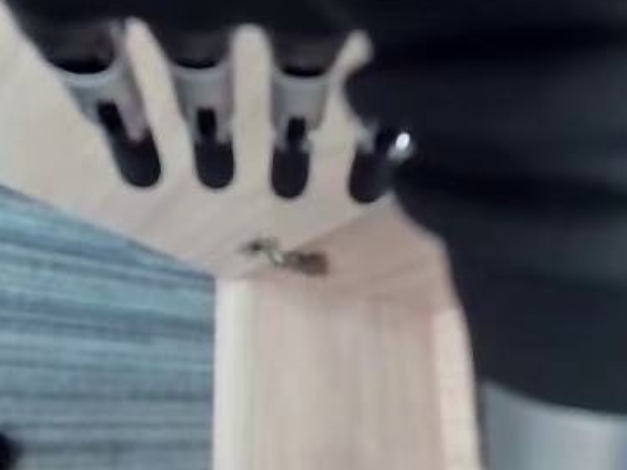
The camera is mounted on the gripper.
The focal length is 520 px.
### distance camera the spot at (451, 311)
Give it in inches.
Maybe 31.6 inches.

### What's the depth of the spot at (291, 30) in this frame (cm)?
It's 7.5 centimeters away.

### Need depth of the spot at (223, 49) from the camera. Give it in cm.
Approximately 12.1 centimeters.

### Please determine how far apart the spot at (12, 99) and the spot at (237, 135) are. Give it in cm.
The distance is about 16.4 centimeters.

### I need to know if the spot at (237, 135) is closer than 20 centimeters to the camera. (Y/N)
N

